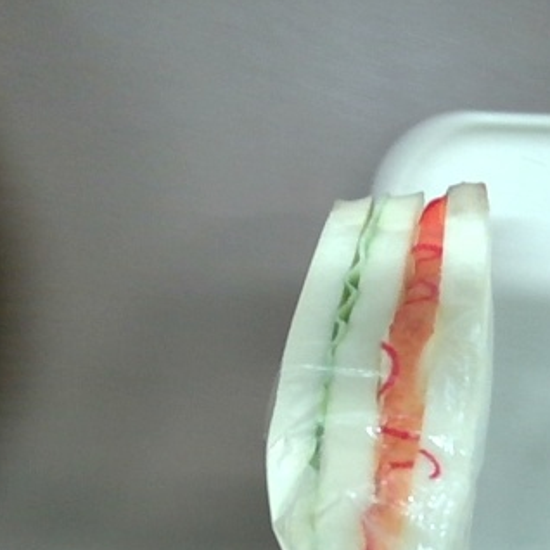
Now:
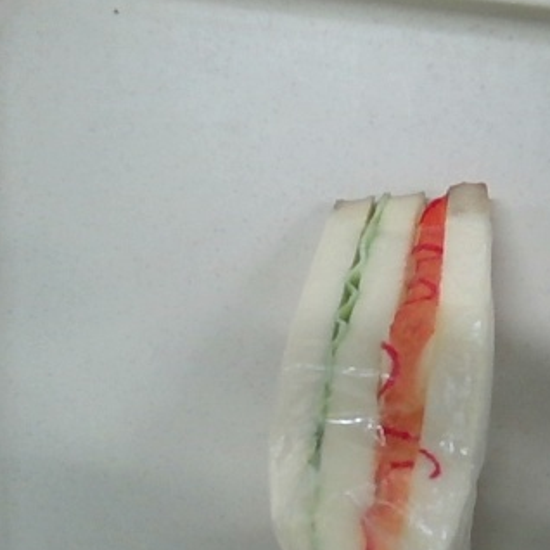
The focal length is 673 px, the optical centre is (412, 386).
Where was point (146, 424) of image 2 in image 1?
[531, 482]
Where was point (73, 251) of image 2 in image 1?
hidden
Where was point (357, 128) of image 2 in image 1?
out of view
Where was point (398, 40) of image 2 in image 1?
out of view
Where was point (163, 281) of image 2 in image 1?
out of view
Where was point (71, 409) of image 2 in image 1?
hidden
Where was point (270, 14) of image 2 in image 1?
out of view
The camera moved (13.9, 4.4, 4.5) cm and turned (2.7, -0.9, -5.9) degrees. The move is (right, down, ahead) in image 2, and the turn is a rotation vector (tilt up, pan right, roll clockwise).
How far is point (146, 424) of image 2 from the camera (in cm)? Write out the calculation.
Match in image 1: (531, 482)
Lens distortion: small
Corrected for the turn = (531, 482) rotated by (-2.7, 0.9, 5.9) degrees = (531, 527)
Parallax in x = 531 - 146 = 385 px
Pixels from centre = 531 - 412 = 119 px
Depth = (focal length × move right - pixels from centre × move ahead) / parallax = (673 × 13.9 - 119 × 4.5) / 385 = (9354.7 - 535.5) / 385 = 8819.2 / 385 = 22.9 cm
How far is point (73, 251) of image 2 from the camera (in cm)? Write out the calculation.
Match in image 1: hidden, so can't triangulate
Estimated depth ≈ 21.6 cm
